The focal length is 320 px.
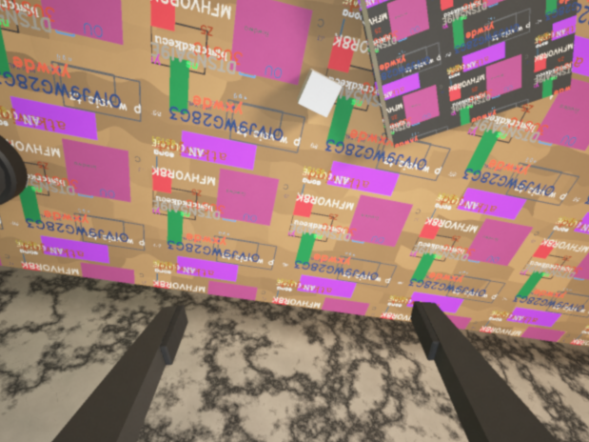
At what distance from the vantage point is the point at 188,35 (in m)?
0.296

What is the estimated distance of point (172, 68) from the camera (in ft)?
1.015

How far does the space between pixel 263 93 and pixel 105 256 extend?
29.4 cm

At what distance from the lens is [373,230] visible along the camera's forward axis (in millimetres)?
405

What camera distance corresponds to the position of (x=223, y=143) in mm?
347

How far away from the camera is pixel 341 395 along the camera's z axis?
59.5 cm

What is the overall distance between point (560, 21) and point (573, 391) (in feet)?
2.714

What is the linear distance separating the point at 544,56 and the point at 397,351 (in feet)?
2.025

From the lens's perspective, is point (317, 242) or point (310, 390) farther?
point (310, 390)

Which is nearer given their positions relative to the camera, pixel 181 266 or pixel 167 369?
pixel 181 266

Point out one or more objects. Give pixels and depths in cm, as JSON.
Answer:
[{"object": "block", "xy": [319, 92], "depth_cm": 29.4}]

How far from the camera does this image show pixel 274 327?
70.2 centimetres

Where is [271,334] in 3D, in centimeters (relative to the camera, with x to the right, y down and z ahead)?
(-4.9, 24.5, 68.3)

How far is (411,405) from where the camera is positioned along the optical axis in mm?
607

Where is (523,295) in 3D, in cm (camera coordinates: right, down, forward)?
(34.0, 11.1, 46.8)

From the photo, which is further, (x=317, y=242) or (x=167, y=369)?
(x=167, y=369)

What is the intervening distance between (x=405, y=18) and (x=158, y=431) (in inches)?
24.18

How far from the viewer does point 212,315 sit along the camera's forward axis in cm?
69.5
